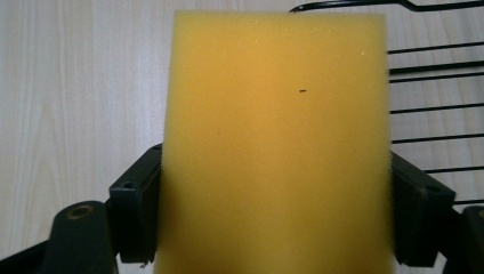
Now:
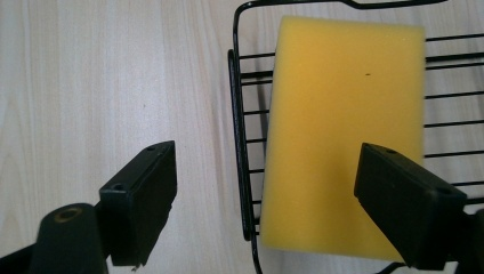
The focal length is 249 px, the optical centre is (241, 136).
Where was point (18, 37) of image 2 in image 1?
[54, 43]
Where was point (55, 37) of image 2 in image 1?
[89, 42]
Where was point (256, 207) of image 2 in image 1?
hidden
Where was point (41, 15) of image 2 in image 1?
[76, 21]
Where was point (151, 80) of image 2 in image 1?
hidden
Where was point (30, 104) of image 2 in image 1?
[64, 110]
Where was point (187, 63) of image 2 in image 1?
hidden
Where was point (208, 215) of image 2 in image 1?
hidden
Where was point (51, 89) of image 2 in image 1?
[86, 95]
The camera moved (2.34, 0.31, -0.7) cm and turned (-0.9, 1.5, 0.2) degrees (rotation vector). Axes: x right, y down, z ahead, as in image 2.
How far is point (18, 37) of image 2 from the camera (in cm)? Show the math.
In image 1: (54, 43)
Lens distortion: small
With the camera's turn undone = (54, 43) rotated by (0.9, -1.5, -0.2) degrees = (42, 37)
Parallax in x = 42 - 18 = 24 px
Pixels from centre = 42 - 241 = -199 px
Depth = (focal length × move right - pixels from centre × move ahead) / parallax = (249 × 2.34 - (-199) × (-0.7)) / 24 = (582.66 - 139.3) / 24 = 443.36 / 24 = 18.5 cm
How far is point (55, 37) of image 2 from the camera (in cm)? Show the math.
In image 1: (89, 42)
Lens distortion: small
With the camera's turn undone = (89, 42) rotated by (0.9, -1.5, -0.2) degrees = (79, 36)
Parallax in x = 79 - 55 = 24 px
Pixels from centre = 79 - 241 = -162 px
Depth = (focal length × move right - pixels from centre × move ahead) / parallax = (249 × 2.34 - (-162) × (-0.7)) / 24 = (582.66 - 113.4) / 24 = 469.26 / 24 = 19.6 cm
